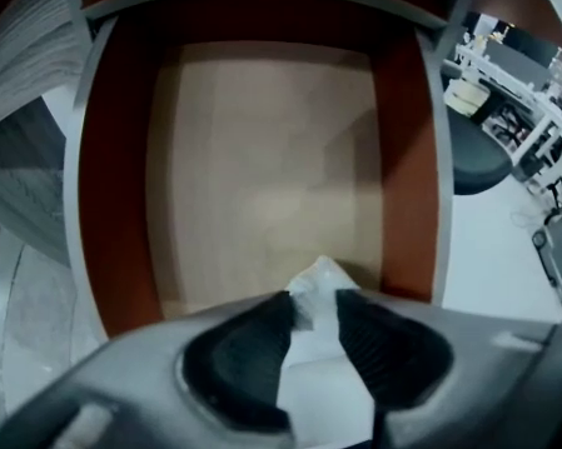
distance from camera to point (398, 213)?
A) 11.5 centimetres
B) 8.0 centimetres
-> A
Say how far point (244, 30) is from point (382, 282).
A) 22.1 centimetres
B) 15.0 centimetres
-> A
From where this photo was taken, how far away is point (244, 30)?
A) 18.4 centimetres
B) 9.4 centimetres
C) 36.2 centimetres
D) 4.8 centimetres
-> B
